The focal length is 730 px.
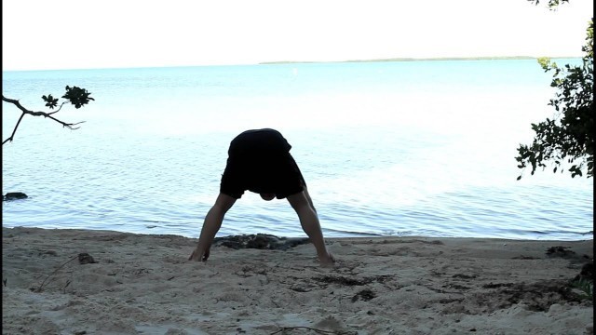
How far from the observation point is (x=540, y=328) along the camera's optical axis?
3.93m

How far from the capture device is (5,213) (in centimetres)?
1218

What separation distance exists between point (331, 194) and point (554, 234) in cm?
466

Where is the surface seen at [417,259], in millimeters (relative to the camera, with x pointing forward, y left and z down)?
(6781, -1110, 850)

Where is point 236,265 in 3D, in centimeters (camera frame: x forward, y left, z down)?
(627, 53, 84)

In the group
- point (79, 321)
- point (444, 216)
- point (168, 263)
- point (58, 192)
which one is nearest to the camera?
point (79, 321)

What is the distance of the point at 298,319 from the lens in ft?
14.9

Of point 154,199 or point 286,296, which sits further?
point 154,199

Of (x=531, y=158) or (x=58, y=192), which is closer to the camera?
(x=531, y=158)

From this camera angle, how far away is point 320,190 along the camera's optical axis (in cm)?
1422

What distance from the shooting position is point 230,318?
4.55 metres

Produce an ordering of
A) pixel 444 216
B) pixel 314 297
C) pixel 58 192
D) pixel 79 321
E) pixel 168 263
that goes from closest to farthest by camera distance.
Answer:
pixel 79 321 < pixel 314 297 < pixel 168 263 < pixel 444 216 < pixel 58 192

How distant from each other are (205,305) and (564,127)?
354 cm

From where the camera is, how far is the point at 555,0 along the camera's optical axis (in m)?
6.63

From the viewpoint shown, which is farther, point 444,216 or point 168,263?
point 444,216

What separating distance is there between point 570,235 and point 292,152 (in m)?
12.0

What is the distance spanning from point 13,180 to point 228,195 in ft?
38.1

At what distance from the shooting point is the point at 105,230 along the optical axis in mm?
10477

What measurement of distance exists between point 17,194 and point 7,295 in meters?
9.44

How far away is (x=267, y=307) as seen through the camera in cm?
493

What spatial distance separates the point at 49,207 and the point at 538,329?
34.5ft

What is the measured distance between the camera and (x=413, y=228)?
10688 millimetres

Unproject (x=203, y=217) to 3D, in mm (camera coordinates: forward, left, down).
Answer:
(11688, 1510, 796)
